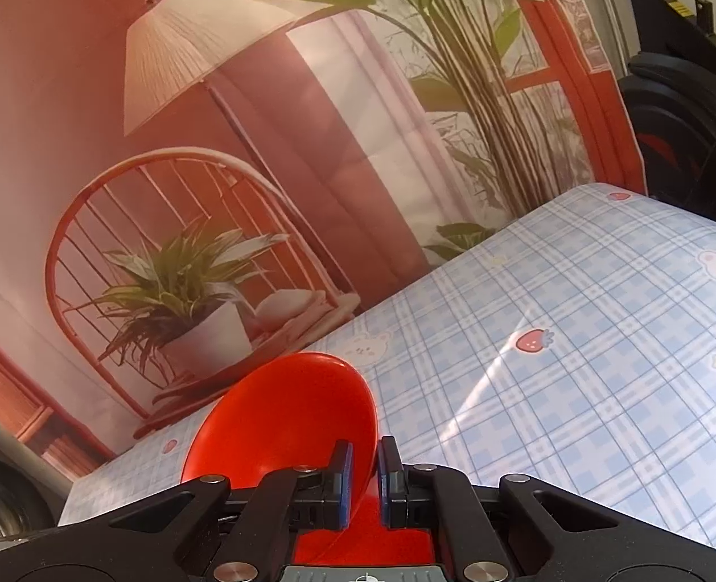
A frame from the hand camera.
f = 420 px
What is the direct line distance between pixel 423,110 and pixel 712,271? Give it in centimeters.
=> 38.0cm
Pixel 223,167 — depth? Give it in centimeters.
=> 49.8cm
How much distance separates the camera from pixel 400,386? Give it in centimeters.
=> 35.4cm
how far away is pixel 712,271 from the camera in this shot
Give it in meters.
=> 0.249m
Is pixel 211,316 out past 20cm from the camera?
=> yep
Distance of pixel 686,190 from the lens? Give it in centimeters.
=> 55.7cm
